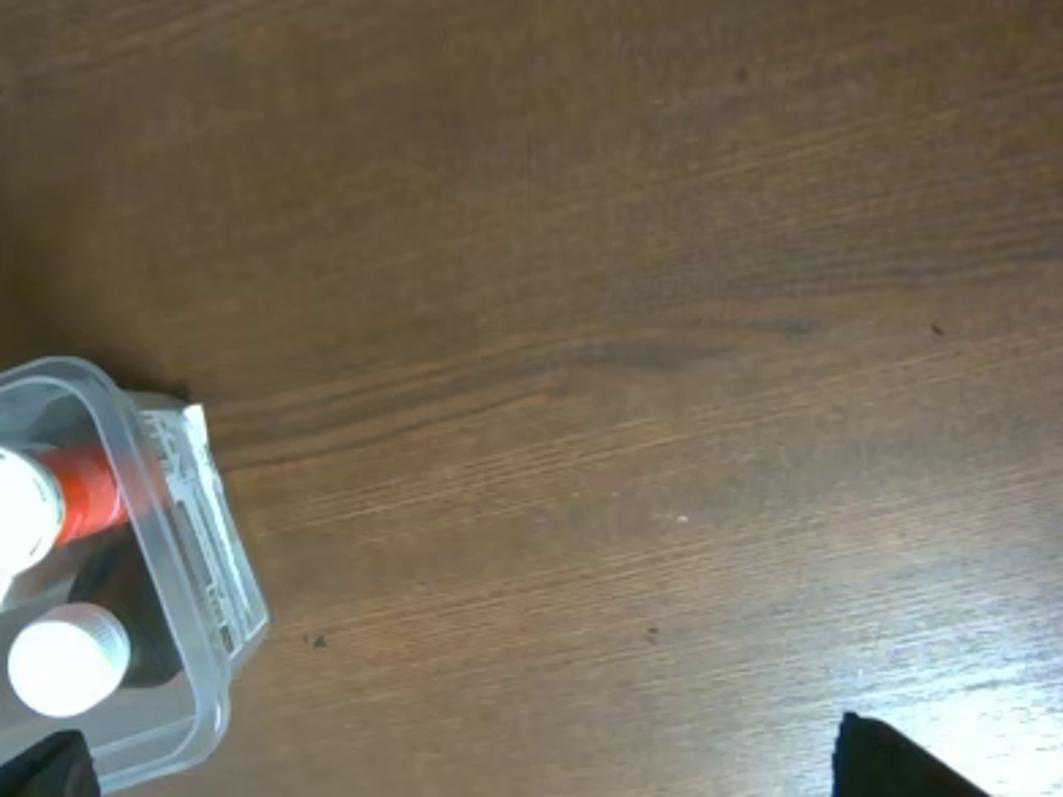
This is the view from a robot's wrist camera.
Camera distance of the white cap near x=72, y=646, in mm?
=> 255 mm
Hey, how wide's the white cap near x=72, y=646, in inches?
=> 1.4 in
